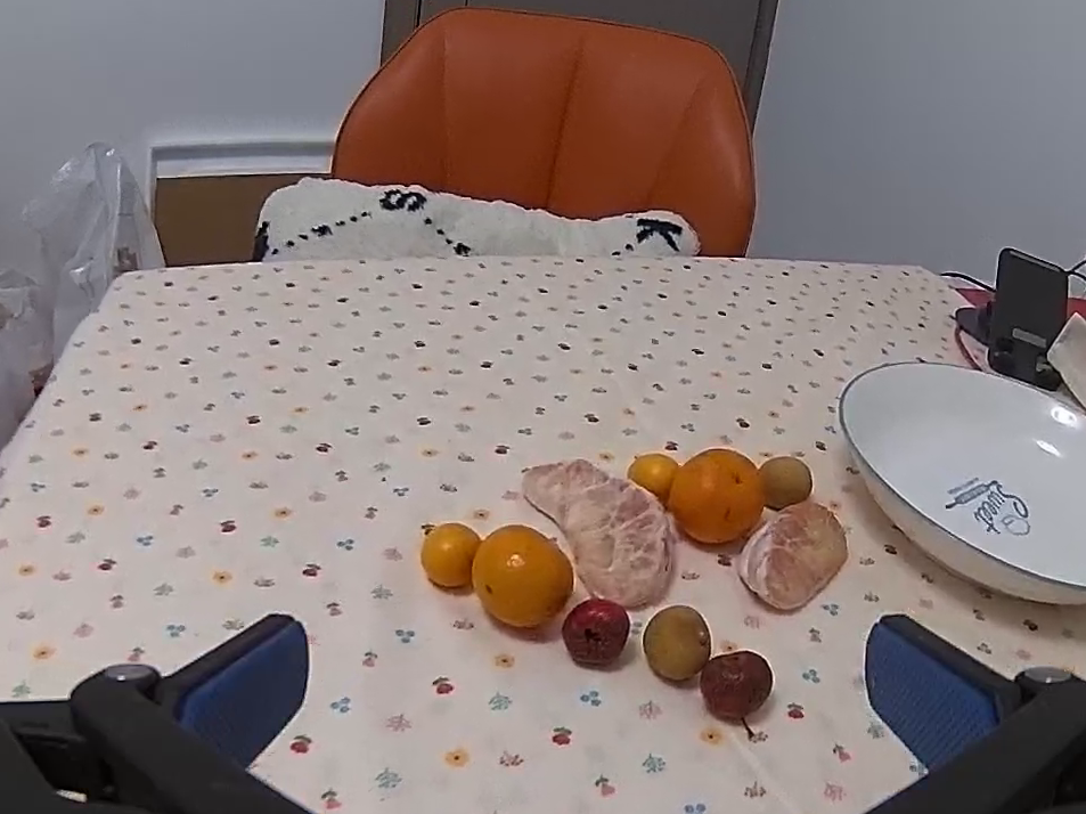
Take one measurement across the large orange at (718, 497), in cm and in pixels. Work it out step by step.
Physical size ≈ 4.1 cm
Endpoints: (692, 458), (743, 535)
Size in the image = √((743 − 692)² + (535 − 458)²) = 92 px
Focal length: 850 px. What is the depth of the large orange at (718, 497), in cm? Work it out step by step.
Distance from the camera = focal length × physical size ÷ size in the image = 850 × 4.1 ÷ 92 = 37.9 cm
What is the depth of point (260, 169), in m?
1.593
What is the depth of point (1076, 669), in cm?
33.0
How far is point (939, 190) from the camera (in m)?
1.377
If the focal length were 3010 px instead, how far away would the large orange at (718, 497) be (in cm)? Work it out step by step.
Distance from the camera = focal length × physical size ÷ size in the image = 3010 × 4.1 ÷ 92 = 134.1 cm
